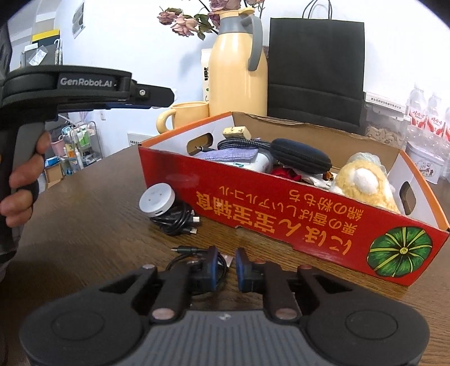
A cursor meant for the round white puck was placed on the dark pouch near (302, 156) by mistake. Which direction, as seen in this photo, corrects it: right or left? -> left
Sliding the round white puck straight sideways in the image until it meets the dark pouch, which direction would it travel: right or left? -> right
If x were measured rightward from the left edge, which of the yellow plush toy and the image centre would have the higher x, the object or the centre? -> the object
